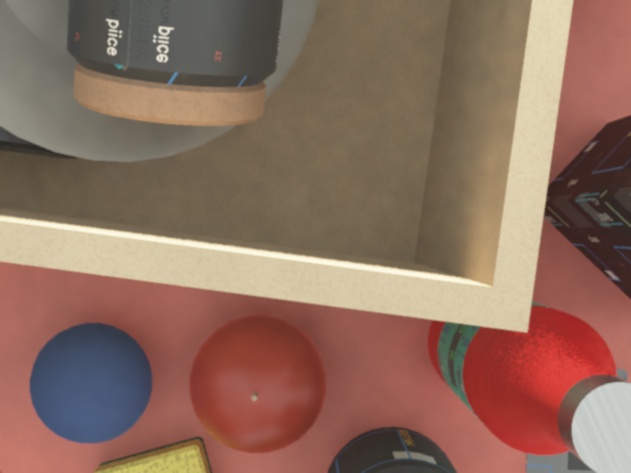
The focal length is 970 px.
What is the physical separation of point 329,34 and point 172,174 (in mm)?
115

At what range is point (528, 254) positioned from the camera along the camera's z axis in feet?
1.03

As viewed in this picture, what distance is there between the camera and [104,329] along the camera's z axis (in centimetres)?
49.1

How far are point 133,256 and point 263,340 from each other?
174 millimetres

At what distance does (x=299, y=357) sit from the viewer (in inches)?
18.82

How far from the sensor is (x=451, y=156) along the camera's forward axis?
0.45m

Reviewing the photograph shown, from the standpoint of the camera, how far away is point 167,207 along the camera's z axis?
1.732 feet

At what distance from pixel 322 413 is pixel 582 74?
23.6 centimetres

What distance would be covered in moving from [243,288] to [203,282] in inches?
0.51

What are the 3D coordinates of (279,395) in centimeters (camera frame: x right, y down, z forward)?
(-1.7, 7.7, 46.9)

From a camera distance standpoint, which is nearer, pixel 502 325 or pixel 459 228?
pixel 502 325

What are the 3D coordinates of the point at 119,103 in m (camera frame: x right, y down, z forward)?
(-0.073, -0.049, 0.360)

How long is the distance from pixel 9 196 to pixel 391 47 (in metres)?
0.22

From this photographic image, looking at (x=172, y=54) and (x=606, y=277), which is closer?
(x=172, y=54)

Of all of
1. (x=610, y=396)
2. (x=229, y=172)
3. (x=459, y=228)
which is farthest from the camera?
(x=229, y=172)

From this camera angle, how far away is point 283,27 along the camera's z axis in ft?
1.46

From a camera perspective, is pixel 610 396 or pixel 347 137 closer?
pixel 610 396

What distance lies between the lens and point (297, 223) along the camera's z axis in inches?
20.83

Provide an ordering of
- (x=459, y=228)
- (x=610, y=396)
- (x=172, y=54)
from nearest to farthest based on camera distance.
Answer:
(x=610, y=396), (x=172, y=54), (x=459, y=228)

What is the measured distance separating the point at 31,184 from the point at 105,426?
5.55 inches

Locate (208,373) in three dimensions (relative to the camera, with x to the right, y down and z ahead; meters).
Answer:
(-0.053, 0.068, 0.475)

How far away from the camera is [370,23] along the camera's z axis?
52.9 centimetres

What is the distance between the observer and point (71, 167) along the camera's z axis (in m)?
0.53
